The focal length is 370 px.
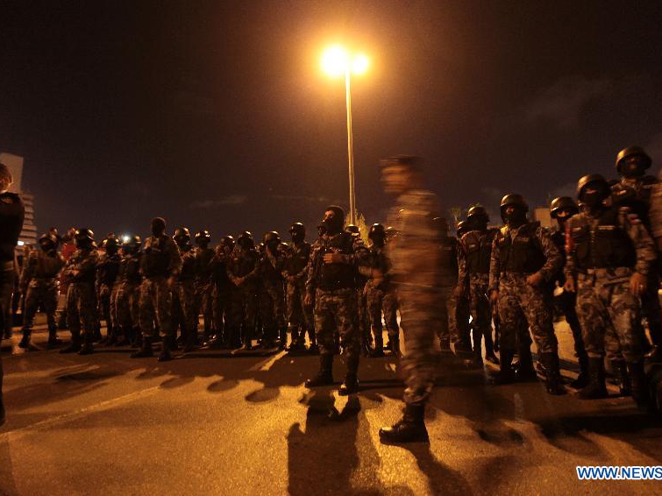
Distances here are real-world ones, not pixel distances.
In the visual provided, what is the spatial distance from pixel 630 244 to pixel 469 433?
253 centimetres

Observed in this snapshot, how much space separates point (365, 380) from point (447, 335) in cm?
202

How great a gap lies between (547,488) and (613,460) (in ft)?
2.46

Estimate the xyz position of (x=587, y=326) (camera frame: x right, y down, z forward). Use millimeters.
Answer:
(2721, 835, 4045)

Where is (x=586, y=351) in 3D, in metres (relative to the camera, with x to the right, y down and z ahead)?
(3.00, 1.23, 4.49)

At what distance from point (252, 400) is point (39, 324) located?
11211mm

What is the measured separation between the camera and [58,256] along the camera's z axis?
7.81 m

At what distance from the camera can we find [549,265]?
171 inches

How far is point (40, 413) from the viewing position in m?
3.74

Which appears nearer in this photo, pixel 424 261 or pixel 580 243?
pixel 424 261

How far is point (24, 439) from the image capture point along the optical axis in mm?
3082

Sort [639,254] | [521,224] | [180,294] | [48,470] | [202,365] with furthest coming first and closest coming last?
[180,294], [202,365], [521,224], [639,254], [48,470]

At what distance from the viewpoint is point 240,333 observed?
856 centimetres

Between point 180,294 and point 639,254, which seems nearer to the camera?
point 639,254

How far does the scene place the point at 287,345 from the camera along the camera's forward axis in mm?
7791

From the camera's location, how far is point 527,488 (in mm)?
2308

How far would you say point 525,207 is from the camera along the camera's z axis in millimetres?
4832

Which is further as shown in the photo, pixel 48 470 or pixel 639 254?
pixel 639 254

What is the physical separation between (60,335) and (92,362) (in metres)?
4.61

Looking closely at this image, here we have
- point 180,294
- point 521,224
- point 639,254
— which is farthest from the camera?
point 180,294

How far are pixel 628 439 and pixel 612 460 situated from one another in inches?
19.3

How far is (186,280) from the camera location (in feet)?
25.0

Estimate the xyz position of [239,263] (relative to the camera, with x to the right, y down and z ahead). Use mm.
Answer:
(-1896, 321, 7676)
